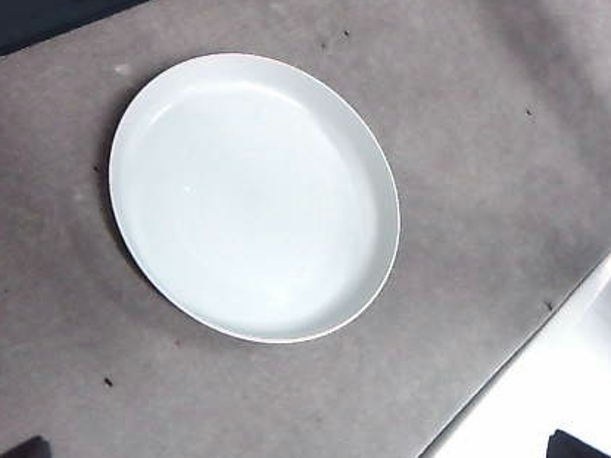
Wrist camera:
[request] Hey, how wide's the shallow white plate seen at <255, 198>?
A: 0.188 meters
B: 0.544 meters
C: 0.320 meters
D: 0.926 meters
[reply] A: 0.188 meters
